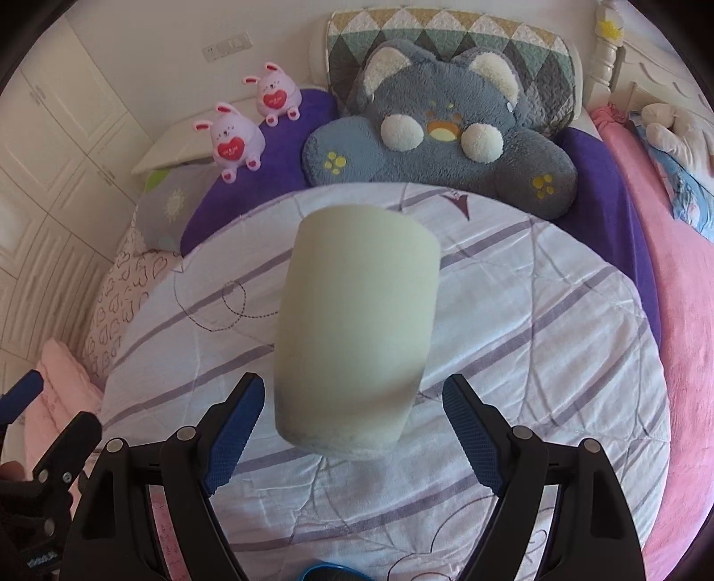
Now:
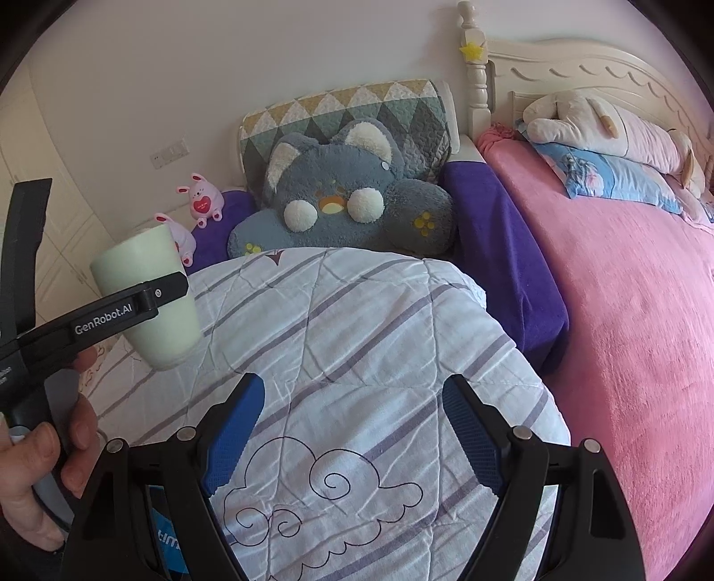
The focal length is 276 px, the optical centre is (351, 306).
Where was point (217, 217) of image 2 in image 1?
[294, 115]
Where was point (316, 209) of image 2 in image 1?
[423, 130]
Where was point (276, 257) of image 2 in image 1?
[460, 203]
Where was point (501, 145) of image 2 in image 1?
[615, 129]
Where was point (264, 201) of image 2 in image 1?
[350, 108]
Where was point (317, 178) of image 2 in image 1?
[431, 97]
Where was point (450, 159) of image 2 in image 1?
[571, 124]
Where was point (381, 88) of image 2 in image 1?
[507, 24]
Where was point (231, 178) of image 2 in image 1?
[309, 76]
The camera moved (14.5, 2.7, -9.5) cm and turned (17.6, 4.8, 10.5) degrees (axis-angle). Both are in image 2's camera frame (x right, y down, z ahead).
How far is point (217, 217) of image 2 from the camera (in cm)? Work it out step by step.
Same point in image 1: (294, 115)
Lens distortion: too large to triangulate
Estimated depth ≈ 71.7 cm
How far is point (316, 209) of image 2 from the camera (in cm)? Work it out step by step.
Same point in image 1: (423, 130)
Lens distortion: too large to triangulate
Estimated depth ≈ 69.3 cm
